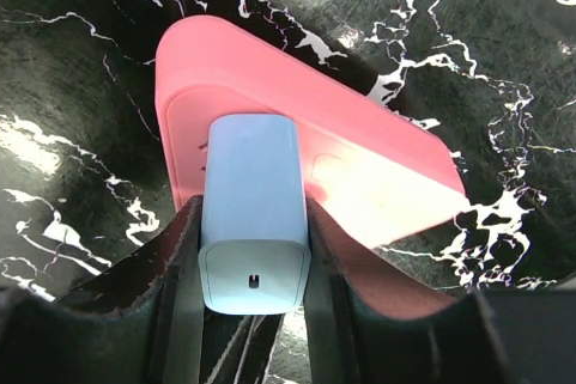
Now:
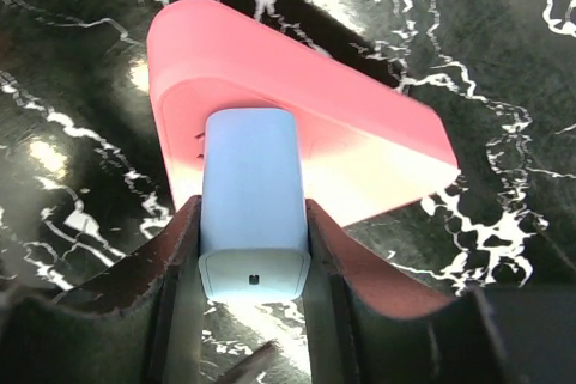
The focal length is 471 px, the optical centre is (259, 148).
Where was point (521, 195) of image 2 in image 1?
[521, 173]
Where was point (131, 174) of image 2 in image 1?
[111, 179]
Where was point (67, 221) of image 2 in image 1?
[45, 233]
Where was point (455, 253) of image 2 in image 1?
[454, 233]
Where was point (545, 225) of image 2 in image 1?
[544, 200]
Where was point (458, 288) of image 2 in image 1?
[456, 268]
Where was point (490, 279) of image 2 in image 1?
[488, 256]
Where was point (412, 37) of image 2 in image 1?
[411, 16]
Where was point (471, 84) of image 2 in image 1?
[473, 63]
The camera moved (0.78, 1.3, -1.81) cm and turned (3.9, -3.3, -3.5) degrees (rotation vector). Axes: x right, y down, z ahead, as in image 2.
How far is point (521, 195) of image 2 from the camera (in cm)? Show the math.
Match in image 1: (521, 173)
Lens distortion: small
With the camera's turn undone = (521, 173) rotated by (-3.9, 3.3, 3.5) degrees = (557, 224)
Parallax in x = 557 - 521 = 36 px
Pixels from centre = 557 - 259 = 298 px
Depth = (focal length · move right - pixels from centre · move ahead) / parallax = (471 · 0.78 - 298 · (-1.81)) / 36 = (367.38 - (-539.38)) / 36 = 906.76 / 36 = 25.2 cm
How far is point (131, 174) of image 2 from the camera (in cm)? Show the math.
Match in image 1: (111, 179)
Lens distortion: small
With the camera's turn undone = (111, 179) rotated by (-3.9, 3.3, 3.5) degrees = (137, 202)
Parallax in y = 202 - 174 = 28 px
Pixels from centre = 202 - 148 = 54 px
Depth = (focal length · move down - pixels from centre · move ahead) / parallax = (471 · 1.3 - 54 · (-1.81)) / 28 = (612.3 - (-97.74)) / 28 = 710.04 / 28 = 25.4 cm
